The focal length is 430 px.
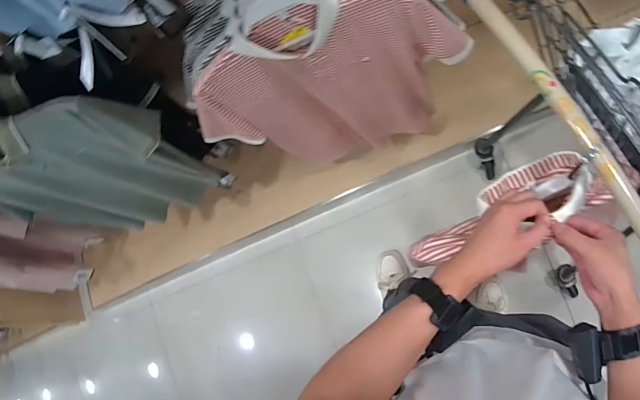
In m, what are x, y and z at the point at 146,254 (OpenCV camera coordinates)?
(-0.760, 0.230, 1.738)

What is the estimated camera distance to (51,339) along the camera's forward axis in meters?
1.997

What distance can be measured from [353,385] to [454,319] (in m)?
0.136

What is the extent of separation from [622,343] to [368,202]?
1.136 meters

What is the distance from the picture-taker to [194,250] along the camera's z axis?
1.679m

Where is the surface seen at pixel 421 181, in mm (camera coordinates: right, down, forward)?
(342, -63, 1415)

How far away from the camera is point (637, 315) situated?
0.350m

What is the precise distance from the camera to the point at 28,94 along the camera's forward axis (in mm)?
708

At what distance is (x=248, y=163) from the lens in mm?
1490

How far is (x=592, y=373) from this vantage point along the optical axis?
0.371 m

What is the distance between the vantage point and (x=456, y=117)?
4.339 feet

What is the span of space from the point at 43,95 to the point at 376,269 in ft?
3.638

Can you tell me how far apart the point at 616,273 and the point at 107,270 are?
1959mm

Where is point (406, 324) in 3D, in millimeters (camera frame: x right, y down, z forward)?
(84, 126, 415)

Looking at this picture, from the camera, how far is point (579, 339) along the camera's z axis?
1.258 feet

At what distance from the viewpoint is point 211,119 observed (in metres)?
0.870
